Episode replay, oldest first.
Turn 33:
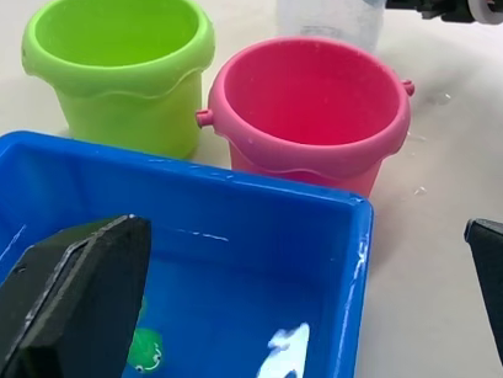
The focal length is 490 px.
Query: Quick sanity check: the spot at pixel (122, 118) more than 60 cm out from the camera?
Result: no
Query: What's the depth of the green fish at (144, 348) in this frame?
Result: 21.9 cm.
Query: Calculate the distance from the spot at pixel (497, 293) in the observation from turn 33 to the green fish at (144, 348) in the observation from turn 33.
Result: Around 17.2 cm, point to point.
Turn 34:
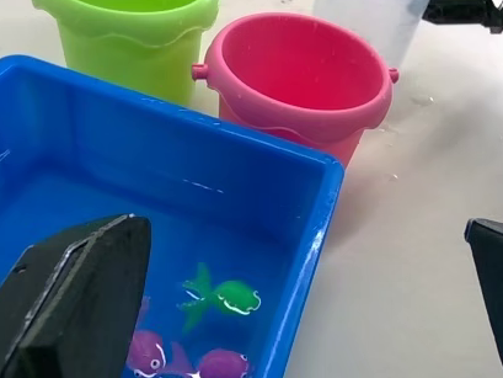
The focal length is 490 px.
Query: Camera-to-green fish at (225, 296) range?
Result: The camera is 24.5 cm from the green fish at (225, 296).
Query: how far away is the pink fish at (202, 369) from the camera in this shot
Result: I'd estimate 21.8 cm.
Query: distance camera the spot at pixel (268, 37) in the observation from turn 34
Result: I'd say 31.4 cm.
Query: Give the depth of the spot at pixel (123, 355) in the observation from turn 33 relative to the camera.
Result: Its depth is about 8.1 cm.
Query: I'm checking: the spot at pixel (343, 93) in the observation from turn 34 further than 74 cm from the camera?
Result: no
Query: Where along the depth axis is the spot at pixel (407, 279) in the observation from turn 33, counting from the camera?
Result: 28.0 cm.
